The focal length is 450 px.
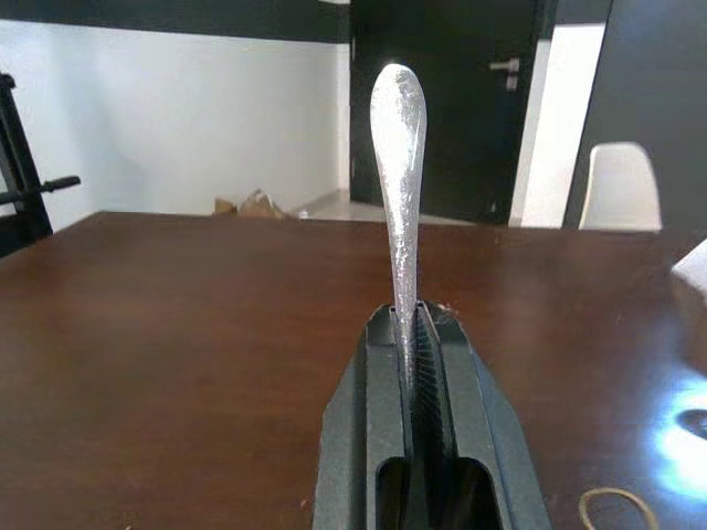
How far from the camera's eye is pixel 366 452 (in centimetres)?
6.6

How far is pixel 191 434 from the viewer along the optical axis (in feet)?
0.89

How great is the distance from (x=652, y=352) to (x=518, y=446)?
1.197ft

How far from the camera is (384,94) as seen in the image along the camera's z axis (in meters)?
0.13

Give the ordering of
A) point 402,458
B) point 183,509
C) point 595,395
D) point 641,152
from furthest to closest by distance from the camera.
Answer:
point 641,152 → point 595,395 → point 183,509 → point 402,458

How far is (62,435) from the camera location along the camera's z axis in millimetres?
268

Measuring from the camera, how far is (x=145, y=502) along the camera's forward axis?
226 millimetres

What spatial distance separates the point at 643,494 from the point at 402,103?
0.800 ft

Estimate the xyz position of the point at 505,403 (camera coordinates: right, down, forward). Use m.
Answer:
(0.025, 0.024, 0.075)

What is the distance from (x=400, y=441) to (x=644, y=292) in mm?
488

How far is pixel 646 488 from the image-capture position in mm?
238

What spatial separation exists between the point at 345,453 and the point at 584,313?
16.04 inches

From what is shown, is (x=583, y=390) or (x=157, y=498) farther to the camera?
(x=583, y=390)

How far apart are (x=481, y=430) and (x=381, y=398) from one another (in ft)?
0.05

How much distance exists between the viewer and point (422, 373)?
0.286 ft

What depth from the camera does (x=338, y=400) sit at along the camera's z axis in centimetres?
7.8

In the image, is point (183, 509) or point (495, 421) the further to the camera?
point (183, 509)

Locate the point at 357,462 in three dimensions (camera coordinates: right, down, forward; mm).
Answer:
(0, 29, 65)

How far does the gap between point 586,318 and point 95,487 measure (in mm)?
391

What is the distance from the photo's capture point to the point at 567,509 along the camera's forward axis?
0.23 meters

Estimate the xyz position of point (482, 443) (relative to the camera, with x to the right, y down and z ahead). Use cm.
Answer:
(1.9, 2.7, 6.6)

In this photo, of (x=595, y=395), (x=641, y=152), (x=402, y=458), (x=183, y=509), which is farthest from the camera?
(x=641, y=152)

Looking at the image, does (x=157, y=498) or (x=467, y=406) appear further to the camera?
(x=157, y=498)
